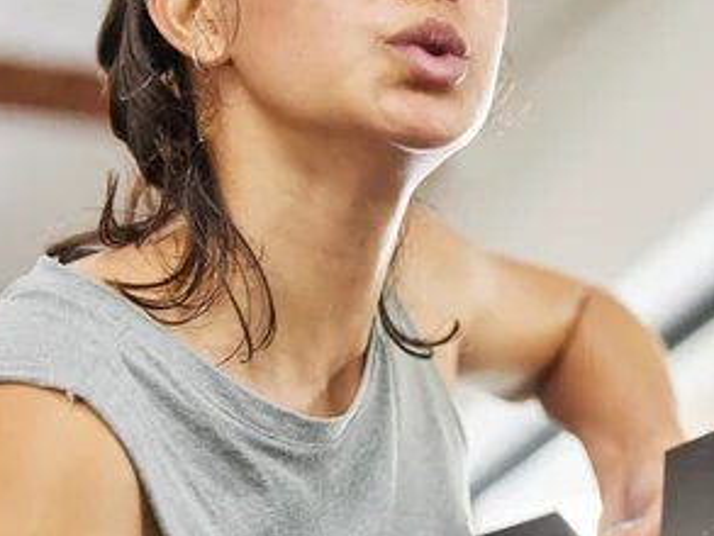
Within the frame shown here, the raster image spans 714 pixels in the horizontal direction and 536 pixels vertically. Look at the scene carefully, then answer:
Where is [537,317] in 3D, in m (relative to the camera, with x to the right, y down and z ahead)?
(0.14, 0.04, 1.32)

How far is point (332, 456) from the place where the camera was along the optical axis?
1.05 m

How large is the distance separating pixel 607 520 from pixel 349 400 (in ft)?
0.84

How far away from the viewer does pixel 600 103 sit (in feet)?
11.5

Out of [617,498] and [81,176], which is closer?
[617,498]

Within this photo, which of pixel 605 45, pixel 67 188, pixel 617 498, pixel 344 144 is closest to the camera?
pixel 344 144

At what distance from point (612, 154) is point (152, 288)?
8.19ft

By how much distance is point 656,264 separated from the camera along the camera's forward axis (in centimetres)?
329

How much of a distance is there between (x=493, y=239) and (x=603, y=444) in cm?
263

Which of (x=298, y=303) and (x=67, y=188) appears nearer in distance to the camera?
(x=298, y=303)

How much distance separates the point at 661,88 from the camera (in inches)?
129

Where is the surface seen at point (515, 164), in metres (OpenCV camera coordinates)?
(0.36, -0.23, 3.85)

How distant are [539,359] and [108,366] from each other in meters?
0.48

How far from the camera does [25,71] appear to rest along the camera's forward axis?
3.69 m

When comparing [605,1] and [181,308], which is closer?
[181,308]

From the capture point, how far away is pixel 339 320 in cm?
109

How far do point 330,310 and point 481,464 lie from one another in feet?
9.92

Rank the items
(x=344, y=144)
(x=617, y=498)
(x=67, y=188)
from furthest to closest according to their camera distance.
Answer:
(x=67, y=188), (x=617, y=498), (x=344, y=144)

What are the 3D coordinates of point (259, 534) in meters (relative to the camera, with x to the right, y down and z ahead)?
(-0.06, 0.15, 0.99)

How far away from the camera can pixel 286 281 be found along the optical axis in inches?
41.7

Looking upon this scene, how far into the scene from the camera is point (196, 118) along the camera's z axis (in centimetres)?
115

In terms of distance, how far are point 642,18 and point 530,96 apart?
45 centimetres

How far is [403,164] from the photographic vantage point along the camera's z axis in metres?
1.03
